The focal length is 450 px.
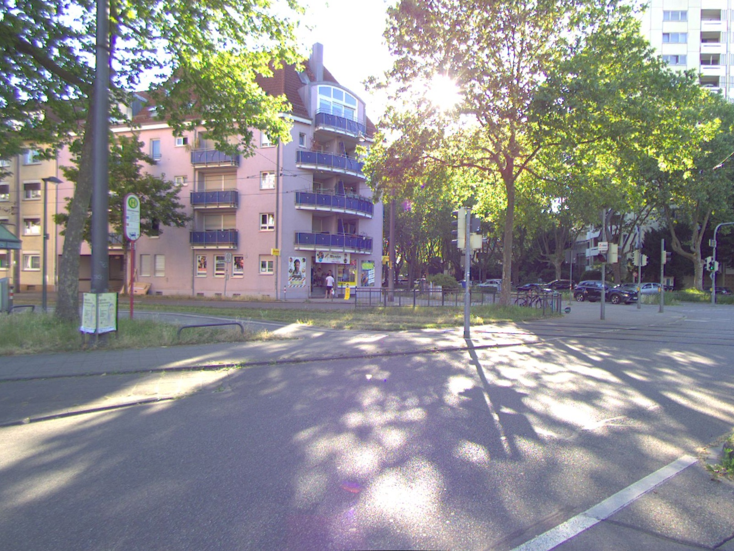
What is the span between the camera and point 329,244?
3255 centimetres

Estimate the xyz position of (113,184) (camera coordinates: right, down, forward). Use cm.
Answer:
(-1533, -530, 2866)

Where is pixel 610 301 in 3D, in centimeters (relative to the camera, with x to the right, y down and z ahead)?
(1500, 154, 2682)

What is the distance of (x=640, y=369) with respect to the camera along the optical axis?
300 inches

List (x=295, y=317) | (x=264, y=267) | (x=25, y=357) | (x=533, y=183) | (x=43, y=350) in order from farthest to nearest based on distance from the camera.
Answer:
(x=264, y=267) → (x=533, y=183) → (x=295, y=317) → (x=43, y=350) → (x=25, y=357)

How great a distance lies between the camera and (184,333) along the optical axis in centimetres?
1153

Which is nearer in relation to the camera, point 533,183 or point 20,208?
point 533,183

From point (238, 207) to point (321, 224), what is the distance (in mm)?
6122

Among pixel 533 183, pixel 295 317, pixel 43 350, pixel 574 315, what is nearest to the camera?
pixel 43 350

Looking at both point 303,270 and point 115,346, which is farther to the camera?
point 303,270

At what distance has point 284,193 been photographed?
31315mm

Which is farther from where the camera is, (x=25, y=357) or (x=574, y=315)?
(x=574, y=315)

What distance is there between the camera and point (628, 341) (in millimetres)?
10956

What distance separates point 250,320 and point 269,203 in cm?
1809

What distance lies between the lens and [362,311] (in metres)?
18.0

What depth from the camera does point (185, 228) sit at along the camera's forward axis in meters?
33.6

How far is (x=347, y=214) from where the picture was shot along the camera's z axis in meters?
35.4

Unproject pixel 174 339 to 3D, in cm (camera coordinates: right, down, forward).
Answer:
(-457, 147, 1113)

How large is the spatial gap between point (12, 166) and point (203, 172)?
14512 millimetres

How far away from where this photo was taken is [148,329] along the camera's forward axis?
11.8 metres

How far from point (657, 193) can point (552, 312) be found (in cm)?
2420

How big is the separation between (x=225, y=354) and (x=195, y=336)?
281 centimetres

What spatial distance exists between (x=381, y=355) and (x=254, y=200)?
24852 mm
